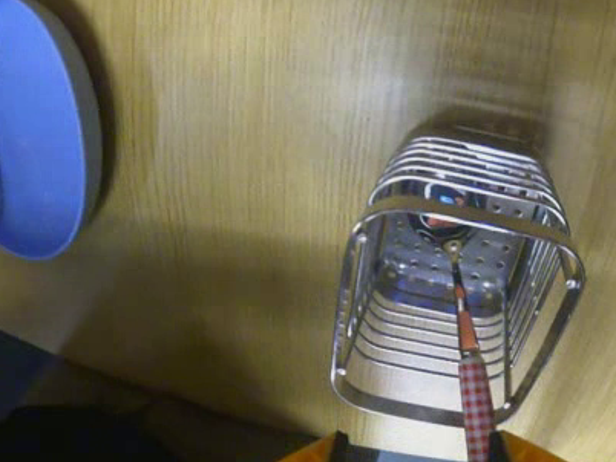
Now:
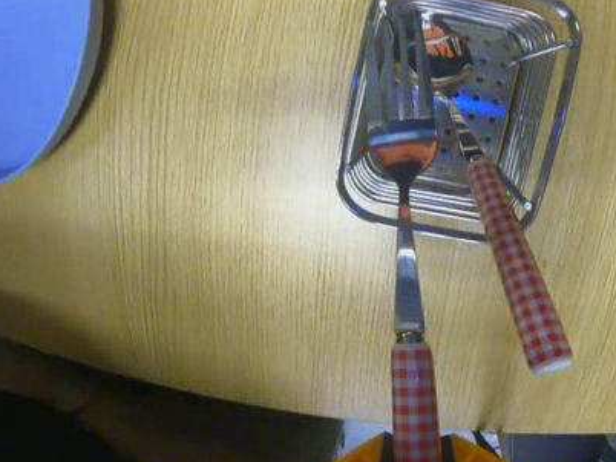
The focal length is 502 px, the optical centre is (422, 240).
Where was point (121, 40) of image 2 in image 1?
[123, 124]
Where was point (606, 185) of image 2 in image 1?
out of view
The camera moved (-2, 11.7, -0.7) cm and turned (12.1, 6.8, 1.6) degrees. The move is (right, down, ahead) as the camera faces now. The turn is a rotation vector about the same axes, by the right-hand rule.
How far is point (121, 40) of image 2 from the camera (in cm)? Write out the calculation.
Match in image 1: (123, 124)
Lens distortion: too large to triangulate
Depth by eye ≈ 23.9 cm
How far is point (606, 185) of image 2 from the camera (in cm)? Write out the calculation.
Match in image 1: out of view, so can't triangulate
Depth by eye ≈ 25.7 cm
